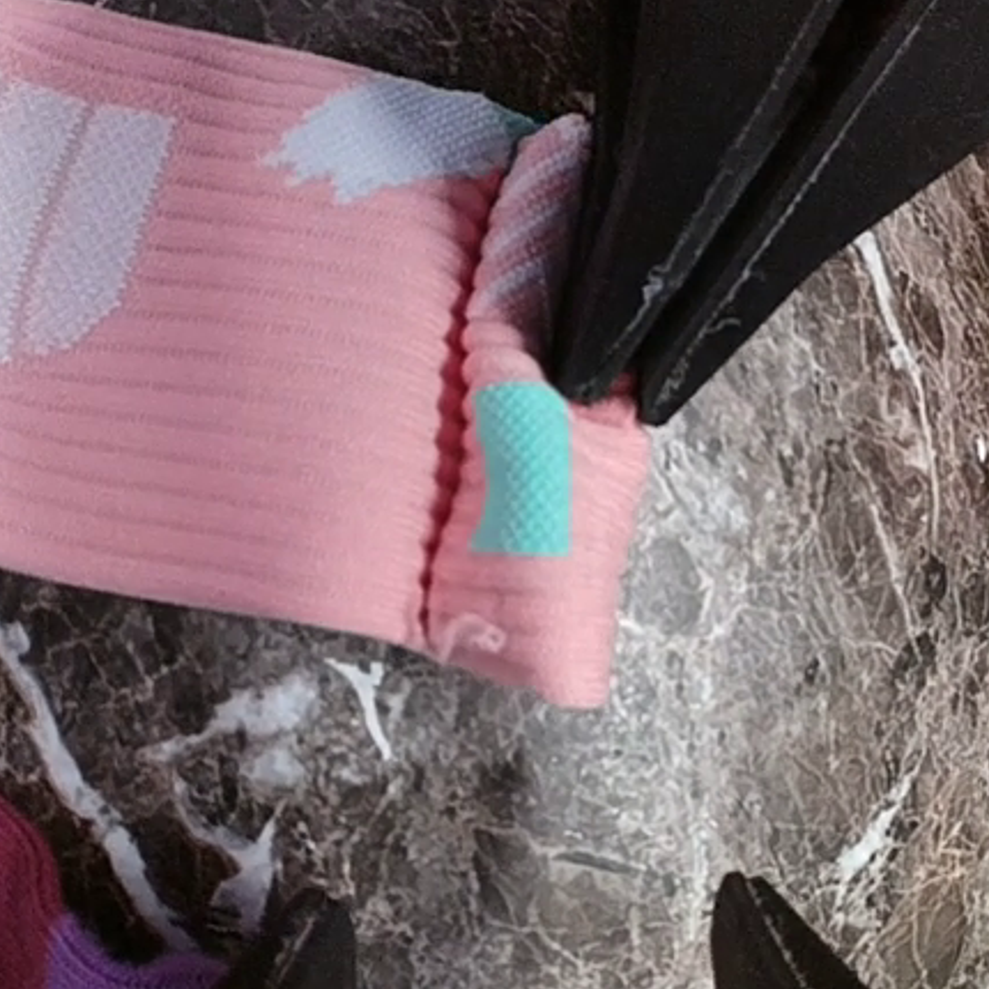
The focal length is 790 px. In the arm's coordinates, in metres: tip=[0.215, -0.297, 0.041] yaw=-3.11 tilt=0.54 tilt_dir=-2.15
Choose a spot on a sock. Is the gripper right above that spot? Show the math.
Sock: pixel (175, 311)
Going straight down, the gripper lands at: (477, 844)
Gap right in the picture ≈ -0.042 m
Gap up in the picture ≈ 0.080 m
Picture right, in the arm's axes = (cos(yaw), sin(yaw)) = (cos(-3.11), sin(-3.11)) = (-1.000, -0.032)
Picture up, in the arm's axes = (-sin(yaw), cos(yaw)) = (0.032, -1.000)
Move = gap right * picture right + gap up * picture up = -0.042 * (-1.000, -0.032) + 0.080 * (0.032, -1.000) = (0.045, -0.079) m
New position = tip + move = (0.215, -0.297) + (0.045, -0.079) = (0.260, -0.376) m
Distance to move = sqrt(0.045^2 + (-0.079)^2) = 0.091 m
Lined up (within 0.02 m)? 0.091 >= 0.02, so no
